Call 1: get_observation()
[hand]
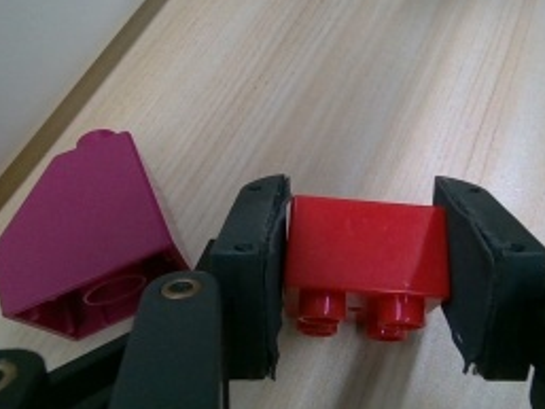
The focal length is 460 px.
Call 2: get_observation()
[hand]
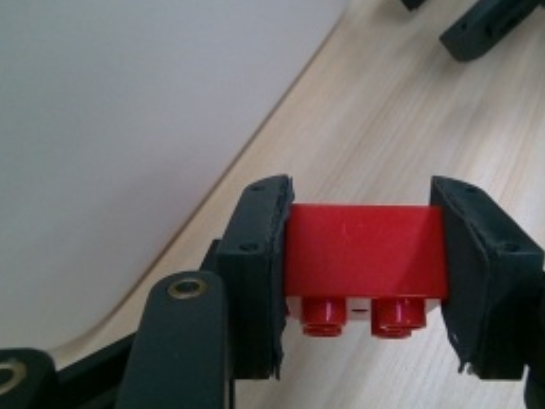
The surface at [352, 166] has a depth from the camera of 210 millimeters.
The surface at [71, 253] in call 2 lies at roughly 130 millimeters from the camera.
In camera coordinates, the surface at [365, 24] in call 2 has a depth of 257 millimeters.
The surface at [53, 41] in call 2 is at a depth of 92 millimeters.
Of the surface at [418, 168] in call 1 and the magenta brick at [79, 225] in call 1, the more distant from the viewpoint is the surface at [418, 168] in call 1.
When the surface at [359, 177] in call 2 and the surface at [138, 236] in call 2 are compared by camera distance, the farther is the surface at [359, 177] in call 2.
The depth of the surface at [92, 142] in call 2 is 115 millimeters.
